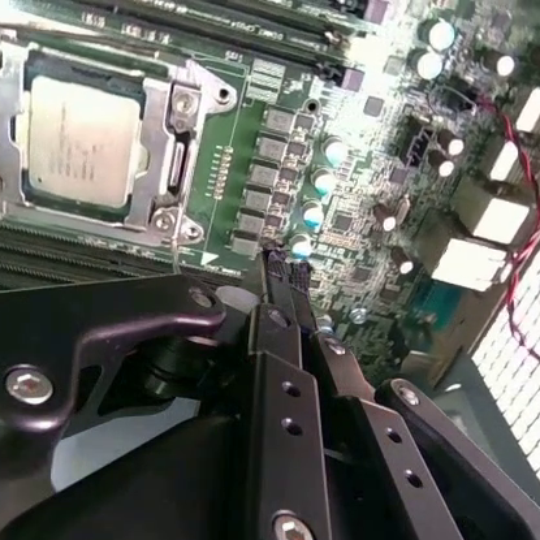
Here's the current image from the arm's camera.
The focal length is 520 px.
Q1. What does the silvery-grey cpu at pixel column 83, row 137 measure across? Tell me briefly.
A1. Around 4.1cm, I'd say.

